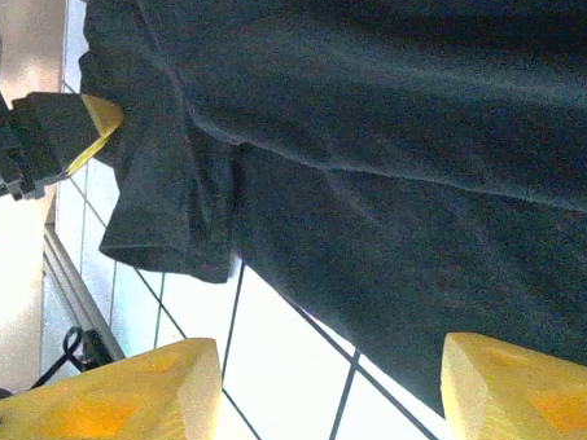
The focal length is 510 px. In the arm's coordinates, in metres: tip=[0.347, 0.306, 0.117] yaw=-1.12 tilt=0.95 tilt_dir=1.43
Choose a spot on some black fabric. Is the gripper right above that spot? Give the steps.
Black fabric: pixel (425, 84)
Going straight down, the gripper lands at: (574, 280)
Offset right in the image ≈ -0.052 m
Offset up in the image ≈ 0.069 m
Image right, in the arm's axes = (cos(yaw), sin(yaw)) = (cos(-1.12), sin(-1.12)) = (0.436, -0.900)
Image up, in the arm's axes = (-sin(yaw), cos(yaw)) = (0.900, 0.436)
Move = offset right × image right + offset up × image up = -0.052 × (0.436, -0.900) + 0.069 × (0.900, 0.436) = (0.039, 0.077) m
Target = tip + move = (0.347, 0.306) + (0.039, 0.077) = (0.386, 0.383) m
Distance to move = √(0.039² + 0.077²) = 0.086 m
Lined up (within 0.02 m)? 0.086 ≥ 0.02, so no
